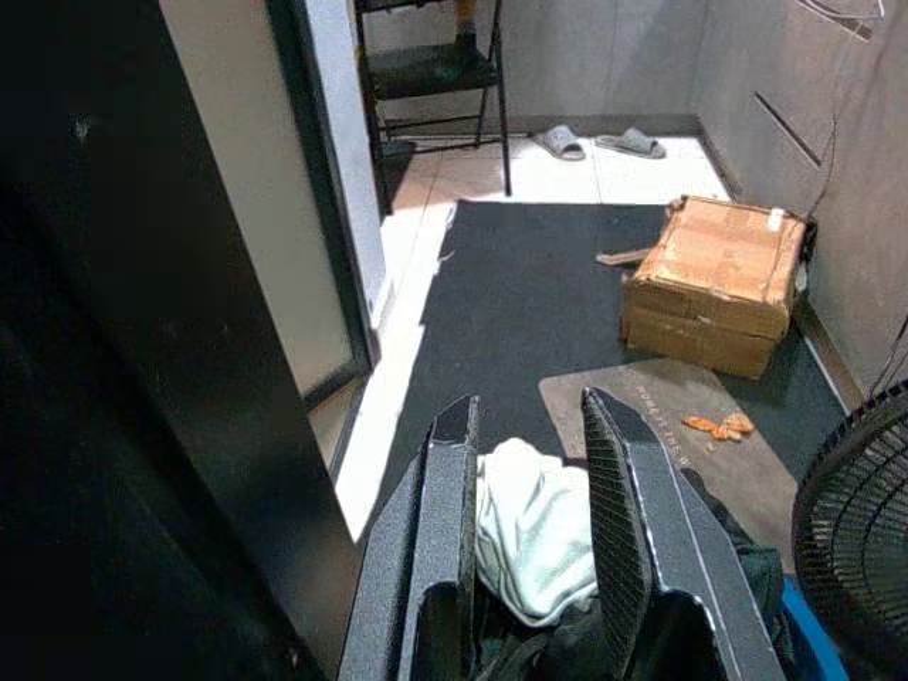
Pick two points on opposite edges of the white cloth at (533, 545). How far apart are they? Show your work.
Physical span: about 12.3 cm
Endpoints: (525, 442), (540, 627)
Apparent span = sqrt((540 - 525)^2 + (627 - 442)^2) = 186 px
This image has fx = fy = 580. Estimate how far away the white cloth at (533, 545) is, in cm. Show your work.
Depth = focal length * physical span / apparent span = 580 * 12.3 / 186 = 38.4 cm
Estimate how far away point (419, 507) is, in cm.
7.8
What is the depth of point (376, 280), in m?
1.24
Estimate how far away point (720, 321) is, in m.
1.10
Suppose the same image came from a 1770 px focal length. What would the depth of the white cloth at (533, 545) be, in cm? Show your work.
Depth = focal length * physical span / apparent span = 1770 * 12.3 / 186 = 117.0 cm
